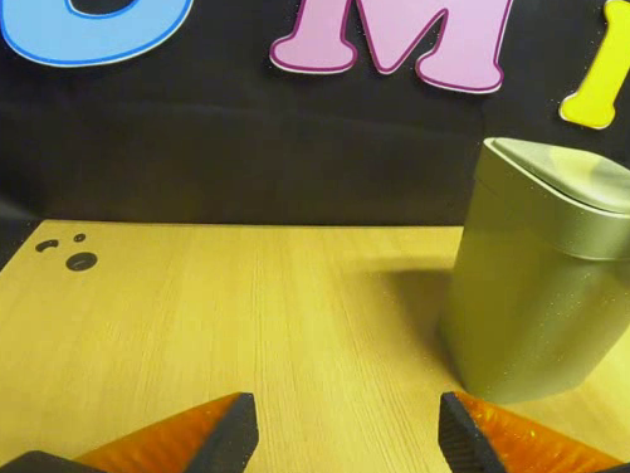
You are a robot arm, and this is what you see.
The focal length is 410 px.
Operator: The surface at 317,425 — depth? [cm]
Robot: 36.0
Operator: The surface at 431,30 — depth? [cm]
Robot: 46.0
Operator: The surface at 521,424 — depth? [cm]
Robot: 10.9
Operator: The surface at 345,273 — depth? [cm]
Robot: 60.5
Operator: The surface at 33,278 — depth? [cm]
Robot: 49.9
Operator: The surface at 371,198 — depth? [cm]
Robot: 65.2
